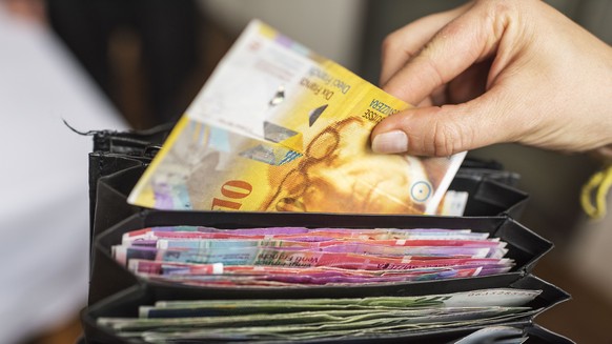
**Question:** What's the spatial distance between the yellow banknote at pixel <286, 141> and the stack of banknotes at pixel <307, 255>? No need to be exact. Don't use digits.
**Answer:** Four centimetres.

**Question:** Tell me the distance from the camera to the point at <456, 235>. No need to be exact. Don't use digits.
**Answer:** Thirty-one centimetres.

**Question:** how far between the point at <103, 211> and the point at <456, 235>
No need to be exact. Don't use digits.
**Answer:** Twelve centimetres.

**Question:** depth of the yellow banknote at pixel <286, 141>
No need to be exact. Don't use digits.
**Answer:** Twenty-nine centimetres.

**Question:** Find the distance between the point at <348, 115> and the point at <435, 169>. No need to be exact. Don't use digits.
**Answer:** Five centimetres.

**Question:** How far away does the point at <103, 211> sit from the point where this was shot? No need to be exact. Don't use digits.
**Answer:** Twenty-eight centimetres.

**Question:** Report the depth value at the stack of banknotes at pixel <307, 255>. No need to be exact. Don't use digits.
**Answer:** Twenty-nine centimetres.

**Question:** From where this photo was taken, how far away is the point at <435, 169>? No need to be exact. Don't use digits.
**Answer:** Thirty-three centimetres.

